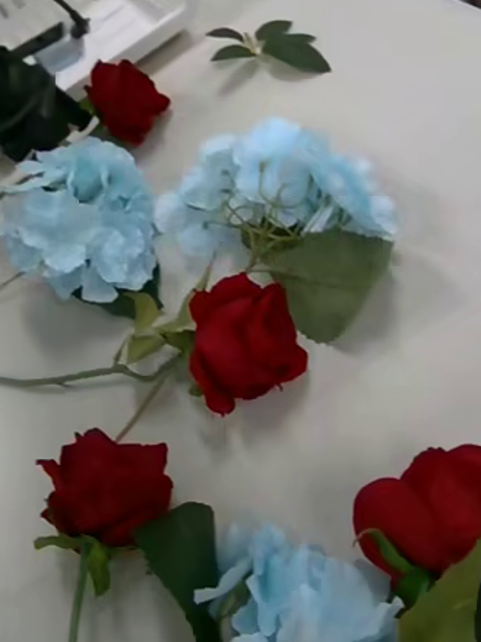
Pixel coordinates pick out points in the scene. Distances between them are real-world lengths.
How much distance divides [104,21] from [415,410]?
0.708 m

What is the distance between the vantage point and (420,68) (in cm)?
51.6

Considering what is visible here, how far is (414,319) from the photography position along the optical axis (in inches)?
15.39

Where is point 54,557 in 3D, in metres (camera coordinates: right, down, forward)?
(-0.126, 0.161, 0.393)

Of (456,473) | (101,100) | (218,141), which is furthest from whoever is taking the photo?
(101,100)

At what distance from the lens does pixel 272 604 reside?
26.0 centimetres

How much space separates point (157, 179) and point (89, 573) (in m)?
0.364

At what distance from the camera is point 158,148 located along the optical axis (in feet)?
1.954

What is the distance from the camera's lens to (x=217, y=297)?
385 millimetres

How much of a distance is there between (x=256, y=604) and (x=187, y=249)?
0.933 feet

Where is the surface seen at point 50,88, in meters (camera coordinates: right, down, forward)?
(-0.180, -0.220, 0.521)

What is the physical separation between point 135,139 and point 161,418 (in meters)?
0.325

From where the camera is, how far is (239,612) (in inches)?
10.60

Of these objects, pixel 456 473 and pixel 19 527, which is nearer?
pixel 456 473

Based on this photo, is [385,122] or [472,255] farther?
[385,122]

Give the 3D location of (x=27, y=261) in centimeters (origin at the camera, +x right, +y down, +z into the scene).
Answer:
(-17.1, -4.8, 45.1)

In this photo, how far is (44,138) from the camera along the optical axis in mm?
534

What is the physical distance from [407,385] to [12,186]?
0.343 m

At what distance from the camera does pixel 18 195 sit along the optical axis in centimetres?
45.4

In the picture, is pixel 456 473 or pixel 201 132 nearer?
pixel 456 473

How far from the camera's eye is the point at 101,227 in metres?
0.468

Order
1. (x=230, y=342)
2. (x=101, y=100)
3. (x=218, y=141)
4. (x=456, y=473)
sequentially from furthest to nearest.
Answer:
1. (x=101, y=100)
2. (x=218, y=141)
3. (x=230, y=342)
4. (x=456, y=473)

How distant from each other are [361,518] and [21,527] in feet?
0.840
